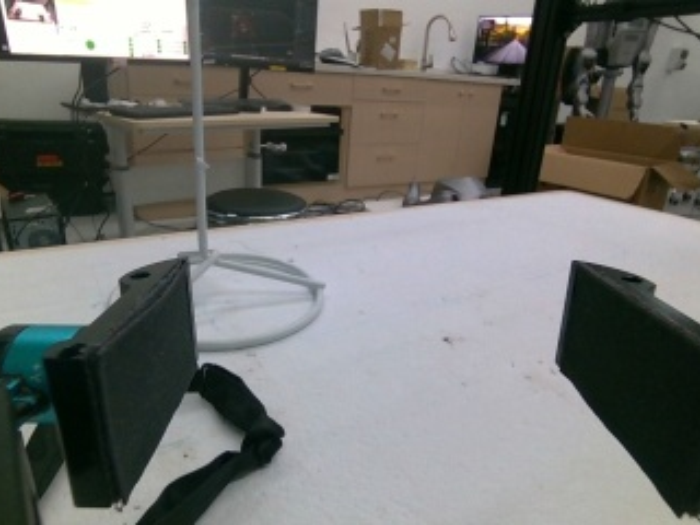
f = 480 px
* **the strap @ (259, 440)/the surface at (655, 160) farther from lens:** the surface at (655, 160)
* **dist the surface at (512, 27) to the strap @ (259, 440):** 13.9 feet
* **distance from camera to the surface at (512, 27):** 12.3 feet
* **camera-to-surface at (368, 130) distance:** 10.6 feet
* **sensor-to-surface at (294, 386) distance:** 0.8 feet
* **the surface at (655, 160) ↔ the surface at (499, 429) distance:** 7.5 feet
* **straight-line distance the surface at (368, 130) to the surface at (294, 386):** 10.3 feet
